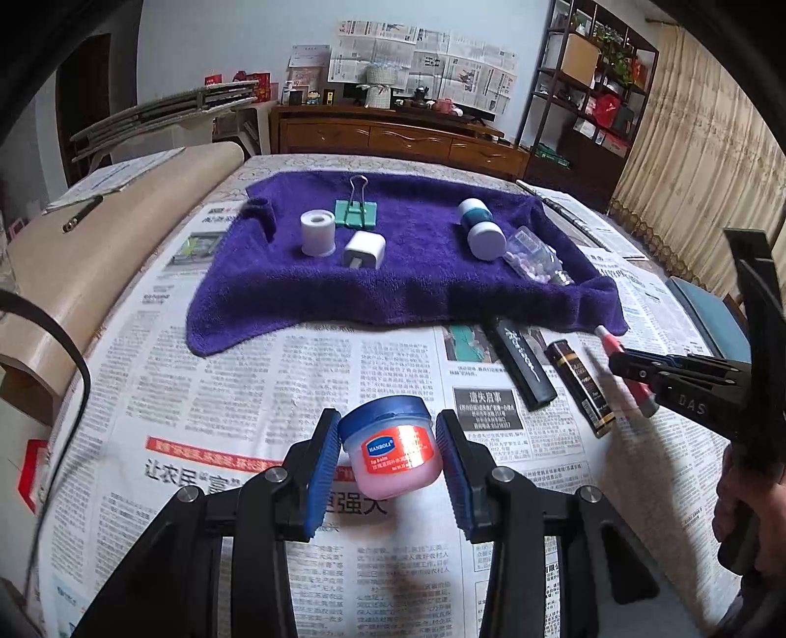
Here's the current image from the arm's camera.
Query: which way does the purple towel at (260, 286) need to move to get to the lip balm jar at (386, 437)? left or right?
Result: Right
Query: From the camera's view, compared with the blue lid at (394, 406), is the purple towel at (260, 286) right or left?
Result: Left
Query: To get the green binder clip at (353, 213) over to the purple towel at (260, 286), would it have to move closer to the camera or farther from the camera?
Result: Closer
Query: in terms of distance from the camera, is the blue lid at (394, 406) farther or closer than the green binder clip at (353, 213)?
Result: Closer
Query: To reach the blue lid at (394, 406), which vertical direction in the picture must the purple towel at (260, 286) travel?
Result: Down
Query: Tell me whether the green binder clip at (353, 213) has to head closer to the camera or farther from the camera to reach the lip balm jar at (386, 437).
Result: Closer
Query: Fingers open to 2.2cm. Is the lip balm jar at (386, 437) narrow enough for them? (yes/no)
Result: No
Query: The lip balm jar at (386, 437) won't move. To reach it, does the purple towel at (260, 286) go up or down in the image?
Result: Down
